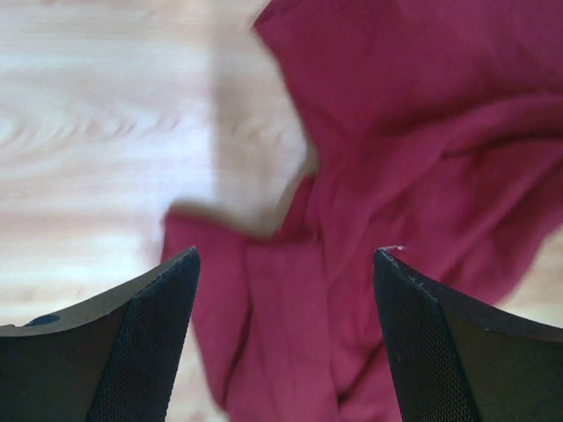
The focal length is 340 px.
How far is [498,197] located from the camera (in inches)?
9.26

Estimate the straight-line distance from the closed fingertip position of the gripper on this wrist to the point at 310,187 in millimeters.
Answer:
100

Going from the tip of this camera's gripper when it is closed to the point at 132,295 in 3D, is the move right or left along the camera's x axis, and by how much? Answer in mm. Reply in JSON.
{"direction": "left", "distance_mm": 41}

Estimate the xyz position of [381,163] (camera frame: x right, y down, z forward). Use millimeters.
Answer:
(62, -34, 228)

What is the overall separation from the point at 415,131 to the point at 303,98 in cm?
7.9

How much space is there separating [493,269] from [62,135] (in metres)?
0.313

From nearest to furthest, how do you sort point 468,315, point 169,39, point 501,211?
point 468,315 < point 169,39 < point 501,211

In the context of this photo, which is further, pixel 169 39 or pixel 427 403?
pixel 169 39

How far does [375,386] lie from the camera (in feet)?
0.931

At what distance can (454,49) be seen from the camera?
0.234 metres

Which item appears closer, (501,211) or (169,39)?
(169,39)

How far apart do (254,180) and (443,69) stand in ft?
0.504

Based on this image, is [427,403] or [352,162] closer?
[427,403]

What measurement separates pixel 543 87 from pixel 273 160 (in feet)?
0.671

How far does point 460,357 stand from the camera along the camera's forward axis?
0.239 ft

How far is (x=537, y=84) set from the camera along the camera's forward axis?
0.247m

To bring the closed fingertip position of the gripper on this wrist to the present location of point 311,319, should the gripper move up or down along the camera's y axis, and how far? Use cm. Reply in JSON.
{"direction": "down", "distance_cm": 5.5}

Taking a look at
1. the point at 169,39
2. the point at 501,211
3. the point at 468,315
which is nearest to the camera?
the point at 468,315

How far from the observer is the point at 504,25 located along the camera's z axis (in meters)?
0.232

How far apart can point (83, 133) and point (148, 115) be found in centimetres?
4.5

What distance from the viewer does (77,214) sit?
24.2 cm

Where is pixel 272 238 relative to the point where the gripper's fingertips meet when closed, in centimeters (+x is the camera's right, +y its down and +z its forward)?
(-1.0, -0.3, 9.2)

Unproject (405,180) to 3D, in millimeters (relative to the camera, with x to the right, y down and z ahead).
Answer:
(79, -22, 229)

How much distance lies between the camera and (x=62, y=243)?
247 mm

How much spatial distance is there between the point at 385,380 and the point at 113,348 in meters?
0.261

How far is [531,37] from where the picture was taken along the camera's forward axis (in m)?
0.237

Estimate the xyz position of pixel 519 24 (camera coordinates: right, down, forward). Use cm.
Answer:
(15.9, -13.0, 23.3)
